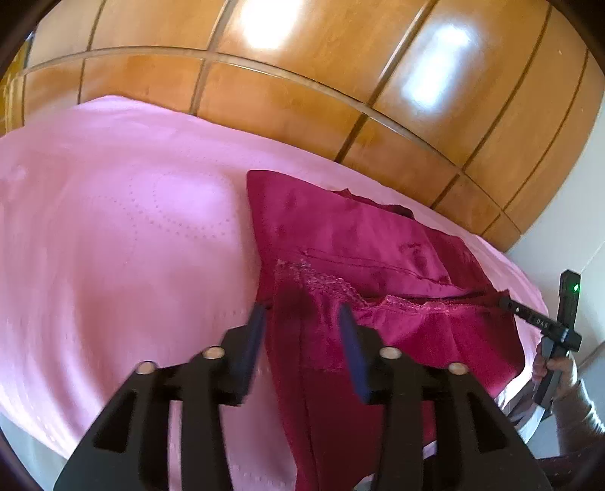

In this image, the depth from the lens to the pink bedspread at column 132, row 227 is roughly 16 cm.
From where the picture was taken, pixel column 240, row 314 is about 16 cm away.
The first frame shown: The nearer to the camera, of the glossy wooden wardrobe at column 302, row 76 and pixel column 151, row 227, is pixel column 151, row 227.
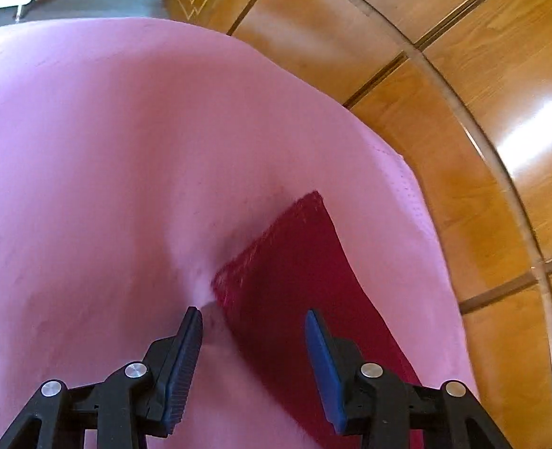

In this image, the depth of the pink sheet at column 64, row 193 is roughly 10 cm.
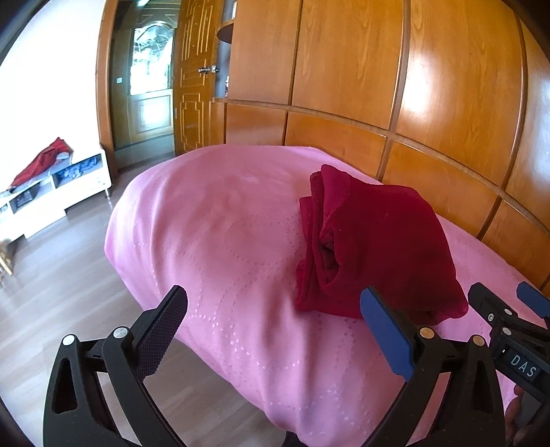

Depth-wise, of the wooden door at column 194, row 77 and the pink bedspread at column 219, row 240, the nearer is the pink bedspread.
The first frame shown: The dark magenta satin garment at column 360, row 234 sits 23 cm from the camera.
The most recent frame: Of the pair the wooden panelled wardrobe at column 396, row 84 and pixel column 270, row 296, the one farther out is the wooden panelled wardrobe at column 396, row 84.
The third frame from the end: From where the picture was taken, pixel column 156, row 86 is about 35 cm away.
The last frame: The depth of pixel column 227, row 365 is 17 cm.
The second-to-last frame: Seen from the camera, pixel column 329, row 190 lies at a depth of 22 cm.
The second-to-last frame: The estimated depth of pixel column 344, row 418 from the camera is 6 cm.
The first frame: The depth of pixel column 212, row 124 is 40 cm.
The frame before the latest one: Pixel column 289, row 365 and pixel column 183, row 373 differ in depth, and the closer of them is pixel column 183, row 373.
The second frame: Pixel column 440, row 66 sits 34 cm from the camera.
